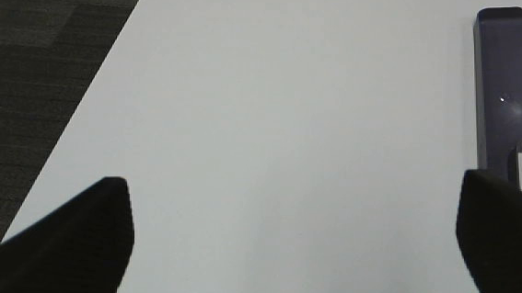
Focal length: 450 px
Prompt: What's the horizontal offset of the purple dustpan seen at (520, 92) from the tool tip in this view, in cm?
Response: Maybe 24.8 centimetres to the right.

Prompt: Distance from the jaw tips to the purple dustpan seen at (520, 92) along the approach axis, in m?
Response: Still 0.349 metres.

